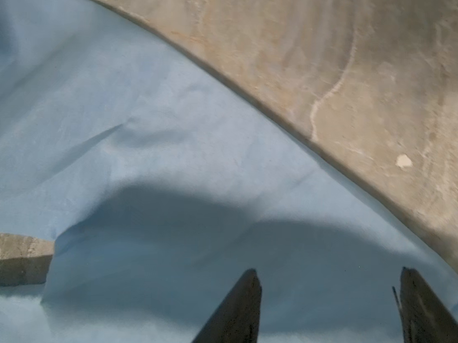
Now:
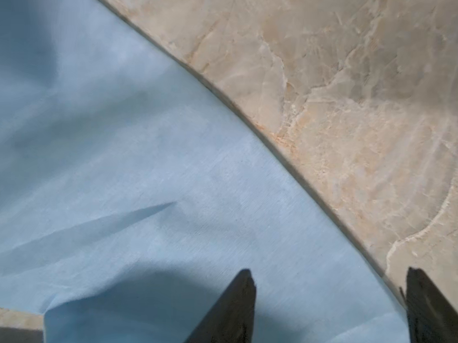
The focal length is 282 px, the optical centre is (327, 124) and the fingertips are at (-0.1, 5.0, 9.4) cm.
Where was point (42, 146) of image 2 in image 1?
[8, 98]
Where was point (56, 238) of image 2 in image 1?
[35, 169]
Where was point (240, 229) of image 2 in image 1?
[180, 134]
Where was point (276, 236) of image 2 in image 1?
[210, 130]
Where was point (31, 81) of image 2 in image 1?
out of view
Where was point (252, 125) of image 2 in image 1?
[167, 35]
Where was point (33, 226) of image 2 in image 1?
[13, 161]
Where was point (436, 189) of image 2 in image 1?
[341, 39]
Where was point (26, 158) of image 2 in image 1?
out of view
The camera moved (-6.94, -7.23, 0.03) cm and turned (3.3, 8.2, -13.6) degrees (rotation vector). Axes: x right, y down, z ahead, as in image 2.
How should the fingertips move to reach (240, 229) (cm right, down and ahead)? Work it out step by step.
In image 1: (180, 134)
Lens distortion: small
Corrected for the turn = (180, 134) rotated by (-3.3, -8.2, 13.6) degrees = (124, 109)
Shift in y = 109 - 229 = -120 px
Pixels from centre = 109 - 124 = -15 px
Depth = (focal length · move down - pixels from centre · move ahead) / shift = (282 · (-7.23) - (-15) · 0.03) / (-120) = (-2038.86 - (-0.45)) / (-120) = -2038.41 / (-120) = 17.0 cm
Right of the camera ≈ -5.3 cm
Down from the camera ≈ 6.0 cm
Offset = (right, down, depth) - fingertips = (-5.3, 6.0, 17.0) - (-0.1, 5.0, 9.4) = (-5.2, 1.0, 7.6) cm
Between the fingers? no
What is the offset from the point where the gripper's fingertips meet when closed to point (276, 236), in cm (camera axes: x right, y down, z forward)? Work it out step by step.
In image 1: (210, 130)
Lens distortion: small
Corrected for the turn = (210, 130) rotated by (-3.3, -8.2, 13.6) degrees = (160, 112)
Shift in y = 112 - 236 = -124 px
Pixels from centre = 112 - 124 = -12 px
Depth = (focal length · move down - pixels from centre · move ahead) / shift = (282 · (-7.23) - (-12) · 0.03) / (-124) = (-2038.86 - (-0.36)) / (-124) = -2038.5 / (-124) = 16.4 cm
Right of the camera ≈ -3.1 cm
Down from the camera ≈ 6.2 cm
Offset = (right, down, depth) - fingertips = (-3.1, 6.2, 16.4) - (-0.1, 5.0, 9.4) = (-3.0, 1.2, 7.0) cm
Between the fingers? no
